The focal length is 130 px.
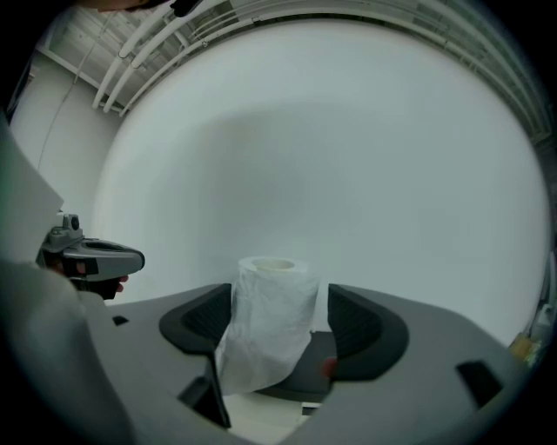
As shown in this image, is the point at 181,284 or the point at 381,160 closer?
the point at 381,160

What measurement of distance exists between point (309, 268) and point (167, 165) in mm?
354

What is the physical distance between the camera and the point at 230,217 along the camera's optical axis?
179 mm

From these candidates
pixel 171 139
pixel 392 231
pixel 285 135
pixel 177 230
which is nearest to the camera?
pixel 392 231

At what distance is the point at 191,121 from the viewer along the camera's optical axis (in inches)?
9.30

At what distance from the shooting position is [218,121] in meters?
0.21

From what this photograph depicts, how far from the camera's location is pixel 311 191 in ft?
0.52

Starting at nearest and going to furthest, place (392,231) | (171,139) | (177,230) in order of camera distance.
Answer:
(392,231), (177,230), (171,139)

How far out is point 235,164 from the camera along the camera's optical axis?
187 mm

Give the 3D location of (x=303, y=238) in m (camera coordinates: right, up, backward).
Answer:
(0.028, -0.022, -0.155)

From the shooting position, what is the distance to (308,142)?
16.6cm

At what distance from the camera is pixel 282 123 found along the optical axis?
179 millimetres

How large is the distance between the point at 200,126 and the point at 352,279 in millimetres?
386

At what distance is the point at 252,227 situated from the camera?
6.69 inches

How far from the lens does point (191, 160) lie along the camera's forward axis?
0.696 ft

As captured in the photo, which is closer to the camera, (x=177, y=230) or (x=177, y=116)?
(x=177, y=230)

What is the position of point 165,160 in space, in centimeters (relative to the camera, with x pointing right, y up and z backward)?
(-27.0, 14.3, -23.7)

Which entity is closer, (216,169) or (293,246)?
(293,246)

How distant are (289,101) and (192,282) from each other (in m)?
0.35

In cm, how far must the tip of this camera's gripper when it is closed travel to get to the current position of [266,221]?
8.0

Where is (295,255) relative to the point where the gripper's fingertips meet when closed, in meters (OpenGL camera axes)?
(0.026, 0.010, -0.048)

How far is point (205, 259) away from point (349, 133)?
0.28 m

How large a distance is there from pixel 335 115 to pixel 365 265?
21.9cm

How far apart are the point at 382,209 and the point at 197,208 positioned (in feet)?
0.87

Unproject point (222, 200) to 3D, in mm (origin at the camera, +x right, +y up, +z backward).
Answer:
(-85, 30, -185)

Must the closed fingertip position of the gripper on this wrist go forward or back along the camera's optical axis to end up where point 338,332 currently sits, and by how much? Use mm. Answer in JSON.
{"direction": "back", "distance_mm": 45}

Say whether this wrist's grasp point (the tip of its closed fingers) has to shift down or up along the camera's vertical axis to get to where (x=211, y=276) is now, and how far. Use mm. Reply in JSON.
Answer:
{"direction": "down", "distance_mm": 32}
